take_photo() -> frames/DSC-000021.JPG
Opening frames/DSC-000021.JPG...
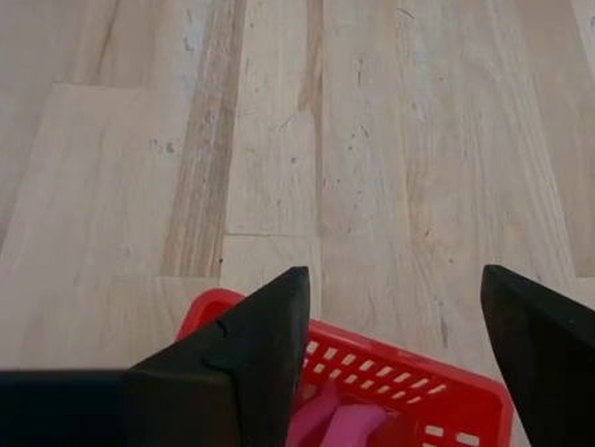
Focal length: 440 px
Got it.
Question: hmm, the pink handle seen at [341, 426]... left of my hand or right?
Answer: Left for the pink handle seen at [341, 426].

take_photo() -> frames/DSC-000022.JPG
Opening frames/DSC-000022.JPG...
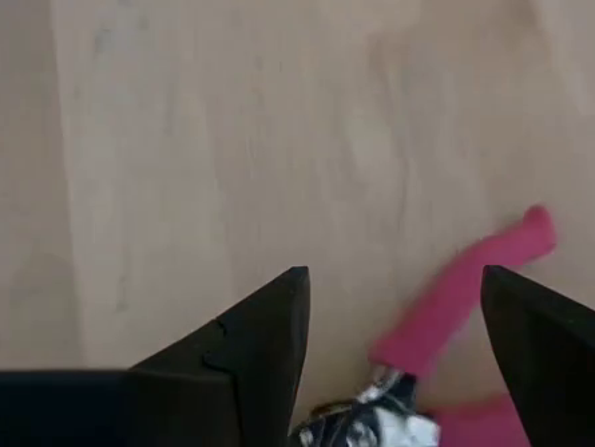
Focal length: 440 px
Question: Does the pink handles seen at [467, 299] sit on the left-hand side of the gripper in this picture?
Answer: No.

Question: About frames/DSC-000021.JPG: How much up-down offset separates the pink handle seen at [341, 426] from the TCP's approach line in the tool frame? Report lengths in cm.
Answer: It's 6.2 cm down.

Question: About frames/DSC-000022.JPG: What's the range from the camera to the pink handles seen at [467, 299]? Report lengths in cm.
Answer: About 14.3 cm.

